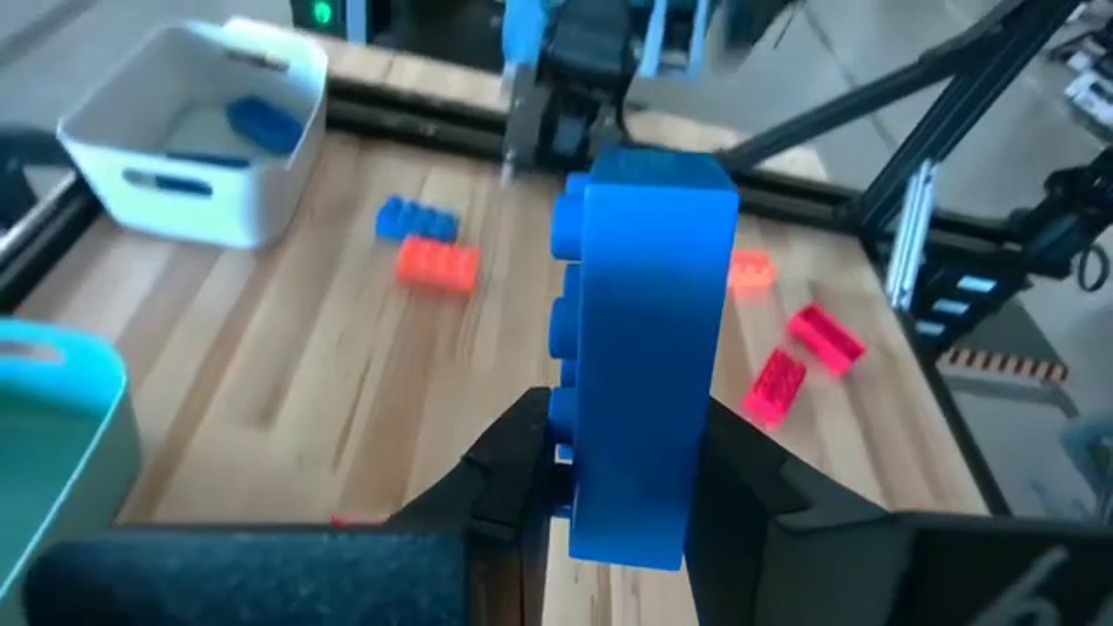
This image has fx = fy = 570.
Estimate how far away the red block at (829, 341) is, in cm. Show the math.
Real size ≈ 6.3 cm
Opposite edges: (799, 312), (853, 364)
Size in pixels = √((853 − 799)² + (364 − 312)²) = 75 px
Depth = focal length × real size ÷ size in pixels = 570 × 6.3 ÷ 75 = 47.9 cm
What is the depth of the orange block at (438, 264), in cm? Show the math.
Real size ≈ 6.2 cm
Opposite edges: (399, 257), (476, 271)
Size in pixels = √((476 − 399)² + (271 − 257)²) = 78 px
Depth = focal length × real size ÷ size in pixels = 570 × 6.2 ÷ 78 = 45.3 cm
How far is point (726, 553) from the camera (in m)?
0.071
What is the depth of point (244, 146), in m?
0.508
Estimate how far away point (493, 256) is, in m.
0.498
